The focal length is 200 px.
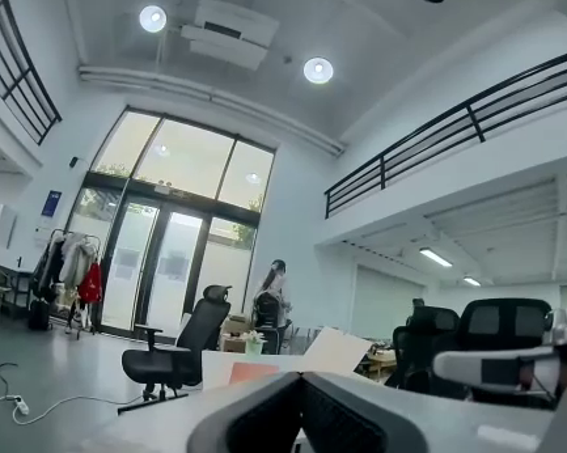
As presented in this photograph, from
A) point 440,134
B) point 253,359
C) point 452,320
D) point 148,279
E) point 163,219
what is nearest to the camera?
point 253,359

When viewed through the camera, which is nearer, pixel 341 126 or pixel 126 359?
pixel 126 359

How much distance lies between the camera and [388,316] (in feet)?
13.569

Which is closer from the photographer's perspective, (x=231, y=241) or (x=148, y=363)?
(x=148, y=363)

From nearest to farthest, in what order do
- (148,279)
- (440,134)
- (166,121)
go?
(440,134)
(148,279)
(166,121)

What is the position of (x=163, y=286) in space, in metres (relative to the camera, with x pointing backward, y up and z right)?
(-2.935, -0.915, -2.040)

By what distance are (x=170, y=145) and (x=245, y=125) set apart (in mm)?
1547

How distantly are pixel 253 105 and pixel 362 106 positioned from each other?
6.928ft

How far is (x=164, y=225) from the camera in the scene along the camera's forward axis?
3.247 metres

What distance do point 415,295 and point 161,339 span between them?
6224mm

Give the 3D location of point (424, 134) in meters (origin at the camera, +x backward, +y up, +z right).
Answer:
(-2.421, 1.417, 1.958)

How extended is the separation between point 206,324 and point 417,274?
5.733 m

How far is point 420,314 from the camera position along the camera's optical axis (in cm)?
95.3

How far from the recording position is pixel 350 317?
373.5cm

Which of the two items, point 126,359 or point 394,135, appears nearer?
point 126,359

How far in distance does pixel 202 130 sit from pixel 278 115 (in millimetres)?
1610

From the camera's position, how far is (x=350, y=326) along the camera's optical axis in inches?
144.34

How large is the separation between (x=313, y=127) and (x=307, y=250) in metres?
2.764

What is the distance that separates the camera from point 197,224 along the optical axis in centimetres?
349.0

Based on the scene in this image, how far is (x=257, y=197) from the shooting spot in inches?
159.63

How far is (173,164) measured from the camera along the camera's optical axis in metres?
3.602

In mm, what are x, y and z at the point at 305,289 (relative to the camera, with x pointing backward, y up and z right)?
(-3546, -1188, 419)

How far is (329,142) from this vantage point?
14.294ft
